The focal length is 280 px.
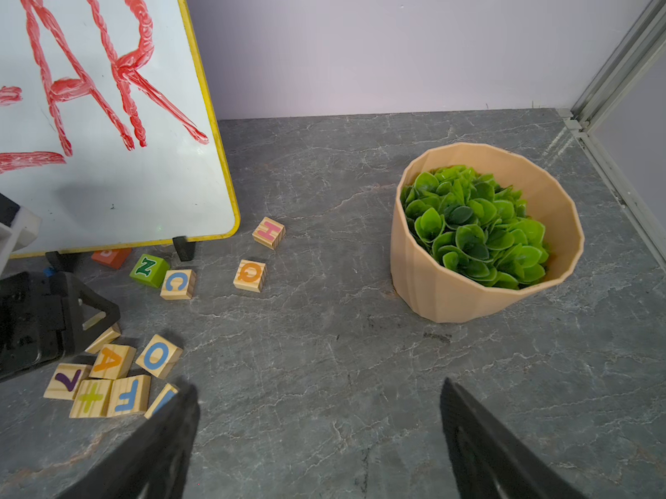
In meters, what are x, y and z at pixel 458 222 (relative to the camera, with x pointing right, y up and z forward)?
(0.098, 0.020, 0.226)

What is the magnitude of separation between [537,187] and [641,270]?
8.06 inches

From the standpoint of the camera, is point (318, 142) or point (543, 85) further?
point (543, 85)

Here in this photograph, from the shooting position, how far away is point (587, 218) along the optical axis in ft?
1.227

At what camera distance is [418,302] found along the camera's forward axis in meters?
0.271

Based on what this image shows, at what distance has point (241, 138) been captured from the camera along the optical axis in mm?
452

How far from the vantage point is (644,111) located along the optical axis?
16.72 inches

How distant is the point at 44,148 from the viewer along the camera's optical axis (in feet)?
0.854

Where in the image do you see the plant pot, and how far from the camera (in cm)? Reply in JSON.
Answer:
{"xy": [479, 277], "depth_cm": 20.6}

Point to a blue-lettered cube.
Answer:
(163, 397)

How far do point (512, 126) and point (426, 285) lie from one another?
0.378 m

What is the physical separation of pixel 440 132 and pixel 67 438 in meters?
0.578

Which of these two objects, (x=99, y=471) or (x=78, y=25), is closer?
(x=99, y=471)

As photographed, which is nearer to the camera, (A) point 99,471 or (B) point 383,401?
(A) point 99,471

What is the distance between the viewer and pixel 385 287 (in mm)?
326

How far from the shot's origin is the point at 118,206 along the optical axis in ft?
0.974

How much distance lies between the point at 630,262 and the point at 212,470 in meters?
0.489

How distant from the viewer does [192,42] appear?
0.234 m

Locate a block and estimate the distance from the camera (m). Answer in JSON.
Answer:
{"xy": [111, 361], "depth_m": 0.269}

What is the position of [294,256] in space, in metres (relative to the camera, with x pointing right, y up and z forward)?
(-0.048, -0.007, 0.346)
